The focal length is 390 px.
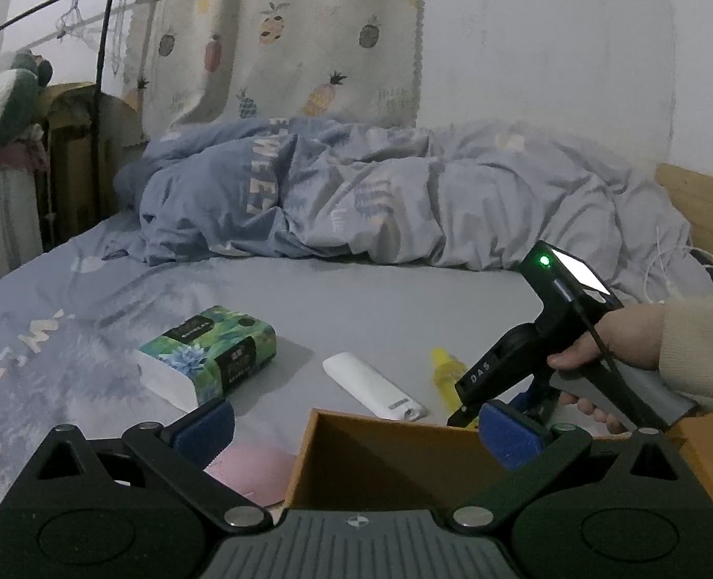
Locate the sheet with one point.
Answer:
(14, 361)

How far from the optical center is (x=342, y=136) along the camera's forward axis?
104.1 cm

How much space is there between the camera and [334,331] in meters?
0.498

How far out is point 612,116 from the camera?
1.037m

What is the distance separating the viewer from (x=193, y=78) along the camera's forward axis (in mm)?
1065

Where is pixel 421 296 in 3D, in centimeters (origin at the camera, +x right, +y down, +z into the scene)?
(10.5, 1.2, 61.8)

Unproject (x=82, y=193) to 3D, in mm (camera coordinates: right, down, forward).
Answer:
(-916, -337, 1034)

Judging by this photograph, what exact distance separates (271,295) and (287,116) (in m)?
0.801

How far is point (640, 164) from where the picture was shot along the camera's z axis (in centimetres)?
108.2

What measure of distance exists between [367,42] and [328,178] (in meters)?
0.600

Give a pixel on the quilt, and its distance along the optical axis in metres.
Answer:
(329,185), 0.770 metres

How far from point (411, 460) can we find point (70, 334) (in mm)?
459

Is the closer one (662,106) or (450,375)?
(450,375)

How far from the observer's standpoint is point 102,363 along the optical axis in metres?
0.371

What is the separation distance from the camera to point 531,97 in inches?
41.53

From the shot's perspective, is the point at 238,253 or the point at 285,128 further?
the point at 285,128

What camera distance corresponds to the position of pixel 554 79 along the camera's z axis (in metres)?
1.023

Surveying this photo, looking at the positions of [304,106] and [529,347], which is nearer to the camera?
[529,347]

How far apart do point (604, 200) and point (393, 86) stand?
70.2cm
